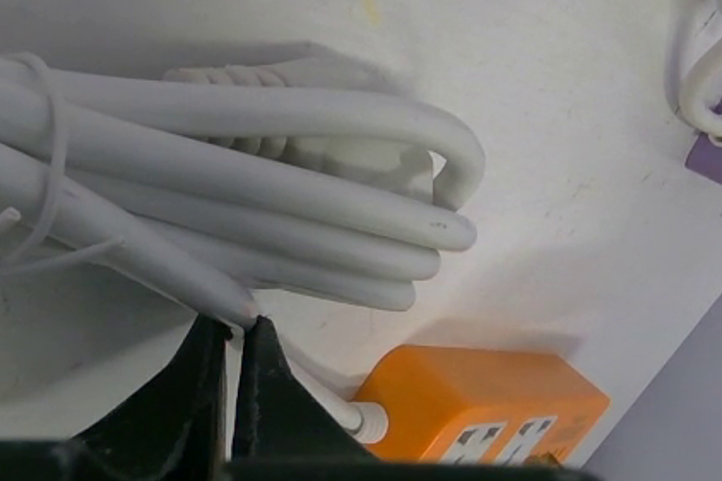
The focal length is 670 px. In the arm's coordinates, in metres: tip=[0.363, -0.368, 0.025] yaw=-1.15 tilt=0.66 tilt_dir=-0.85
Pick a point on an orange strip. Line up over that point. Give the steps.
Orange strip: pixel (478, 406)
Spot straight below the gripper: (215, 300)
Gap right in the image ≈ 0.076 m
Gap up in the image ≈ -0.066 m
Image right, in the arm's axes = (cos(yaw), sin(yaw)) = (cos(-1.15), sin(-1.15)) = (0.408, -0.913)
Image up, in the arm's axes = (-sin(yaw), cos(yaw)) = (0.913, 0.408)
Move = gap right * image right + gap up * image up = 0.076 * (0.408, -0.913) + (-0.066) * (0.913, 0.408) = (-0.029, -0.096) m
Goal = tip + move = (0.363, -0.368) + (-0.029, -0.096) = (0.334, -0.464) m
Length of the move = sqrt((-0.029)^2 + (-0.096)^2) = 0.100 m
Lined up already (within 0.02 m)? 0.100 >= 0.02, so no
